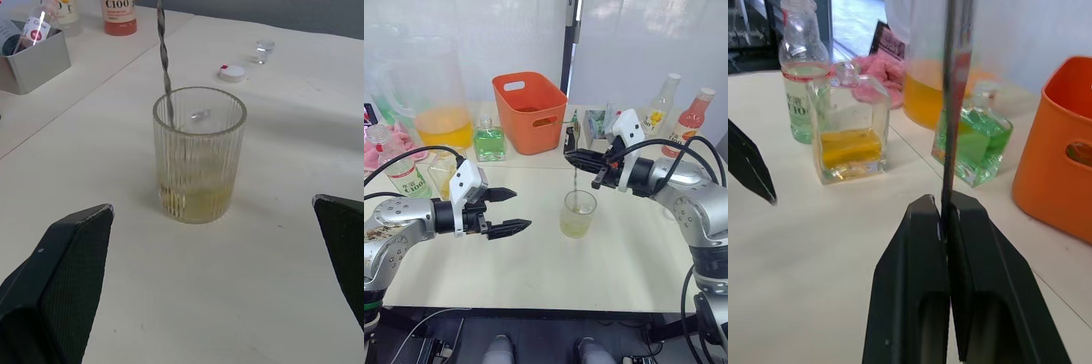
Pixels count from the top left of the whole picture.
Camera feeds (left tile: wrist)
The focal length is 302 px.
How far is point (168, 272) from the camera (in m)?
0.22
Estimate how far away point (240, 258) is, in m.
0.23
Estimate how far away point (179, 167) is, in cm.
23.4
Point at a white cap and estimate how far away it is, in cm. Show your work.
Position in the image: (232, 73)
Edges: (217, 74), (246, 74)
Size in the image = 246 - 217 = 29 px
True size ≈ 4.2 cm
Distance from the camera = focal length · true size / size in the image = 302 · 4.2 / 29 = 43.7 cm
